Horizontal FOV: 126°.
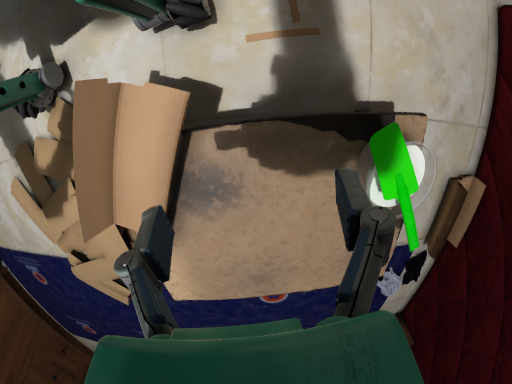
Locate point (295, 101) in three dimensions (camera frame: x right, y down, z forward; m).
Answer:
(0.075, -0.173, 0.418)

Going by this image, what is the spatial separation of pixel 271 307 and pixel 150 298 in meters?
0.814

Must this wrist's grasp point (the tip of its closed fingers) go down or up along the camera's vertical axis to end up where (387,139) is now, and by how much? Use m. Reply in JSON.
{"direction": "up", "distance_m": 0.069}

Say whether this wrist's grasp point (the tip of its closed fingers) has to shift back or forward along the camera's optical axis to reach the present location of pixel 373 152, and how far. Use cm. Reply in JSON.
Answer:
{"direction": "forward", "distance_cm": 11.0}

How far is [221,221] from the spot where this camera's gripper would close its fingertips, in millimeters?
252

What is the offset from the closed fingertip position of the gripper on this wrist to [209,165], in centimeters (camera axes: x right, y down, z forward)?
(-6.1, -4.6, 19.1)

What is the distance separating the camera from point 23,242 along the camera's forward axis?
2.021ft

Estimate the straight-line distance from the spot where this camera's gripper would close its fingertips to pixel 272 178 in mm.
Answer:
209

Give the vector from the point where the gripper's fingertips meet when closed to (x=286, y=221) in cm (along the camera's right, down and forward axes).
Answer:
(5.3, 3.8, 24.8)

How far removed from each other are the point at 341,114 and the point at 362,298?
0.910 feet

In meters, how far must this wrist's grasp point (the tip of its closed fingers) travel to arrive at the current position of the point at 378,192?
0.245

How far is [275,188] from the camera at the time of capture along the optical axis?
341 mm

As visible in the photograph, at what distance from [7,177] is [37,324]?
112.9 centimetres

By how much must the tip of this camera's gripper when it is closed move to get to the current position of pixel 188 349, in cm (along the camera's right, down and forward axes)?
(-1.0, 2.2, -8.8)

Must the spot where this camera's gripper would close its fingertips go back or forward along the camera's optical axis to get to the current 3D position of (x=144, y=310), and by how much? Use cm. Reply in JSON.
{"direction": "back", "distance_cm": 6.1}

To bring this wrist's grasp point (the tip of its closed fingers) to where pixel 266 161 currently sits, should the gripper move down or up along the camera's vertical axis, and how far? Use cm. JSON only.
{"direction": "up", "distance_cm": 5.2}

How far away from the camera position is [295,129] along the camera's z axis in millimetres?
294

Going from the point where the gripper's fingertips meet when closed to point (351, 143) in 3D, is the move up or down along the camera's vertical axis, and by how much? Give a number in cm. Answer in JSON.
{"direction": "up", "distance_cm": 7.8}

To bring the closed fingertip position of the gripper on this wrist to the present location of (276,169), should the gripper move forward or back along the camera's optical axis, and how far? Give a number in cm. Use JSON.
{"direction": "forward", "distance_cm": 19.8}

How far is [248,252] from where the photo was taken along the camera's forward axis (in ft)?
1.345
